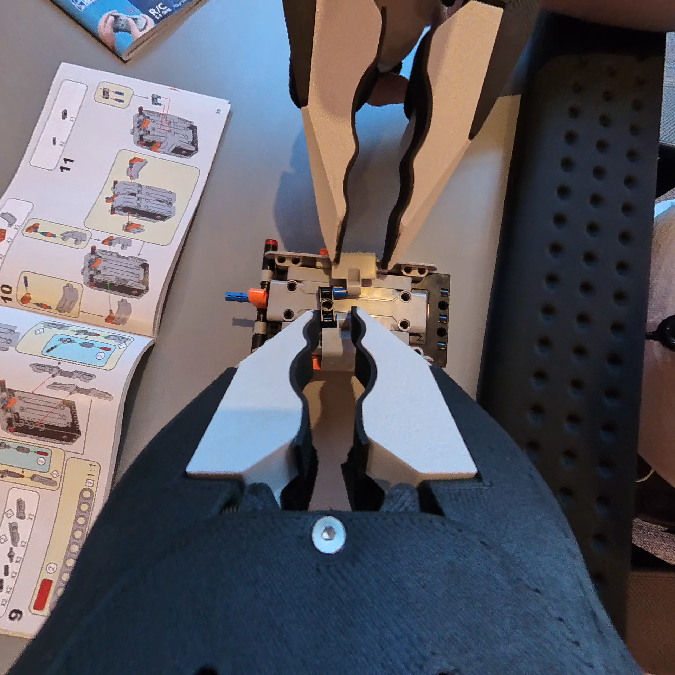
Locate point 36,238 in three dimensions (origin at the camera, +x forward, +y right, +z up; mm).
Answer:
(185, -197, 65)

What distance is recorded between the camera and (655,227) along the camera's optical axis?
27.8 cm

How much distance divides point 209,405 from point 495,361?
176 millimetres

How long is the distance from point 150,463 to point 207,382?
0.419 feet

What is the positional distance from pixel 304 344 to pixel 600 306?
0.202 meters

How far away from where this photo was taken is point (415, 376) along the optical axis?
91mm

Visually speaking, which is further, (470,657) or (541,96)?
(541,96)

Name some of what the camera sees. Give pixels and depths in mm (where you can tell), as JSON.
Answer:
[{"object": "open instruction booklet", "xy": [120, 204], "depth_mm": 195}, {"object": "blue pin", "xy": [236, 296], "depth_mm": 160}, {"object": "black perforated panel", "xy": [591, 255], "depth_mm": 190}, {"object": "grey connector block", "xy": [333, 348], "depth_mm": 147}, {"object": "grey-and-black brick assembly", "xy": [350, 303]}, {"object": "bench", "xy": [233, 204], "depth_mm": 204}]

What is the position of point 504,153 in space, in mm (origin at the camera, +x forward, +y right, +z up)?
(220, 130, 143)

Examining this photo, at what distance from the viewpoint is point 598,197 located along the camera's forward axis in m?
0.195

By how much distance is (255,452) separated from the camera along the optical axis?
6.8 cm

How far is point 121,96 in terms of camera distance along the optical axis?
207 mm

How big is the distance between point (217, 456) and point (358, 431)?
35 millimetres

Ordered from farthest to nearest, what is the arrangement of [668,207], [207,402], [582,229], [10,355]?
[668,207]
[582,229]
[10,355]
[207,402]

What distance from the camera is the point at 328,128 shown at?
117 mm

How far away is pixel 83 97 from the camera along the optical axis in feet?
0.674

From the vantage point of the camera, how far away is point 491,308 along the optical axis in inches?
7.91

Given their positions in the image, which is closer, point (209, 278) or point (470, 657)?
point (470, 657)
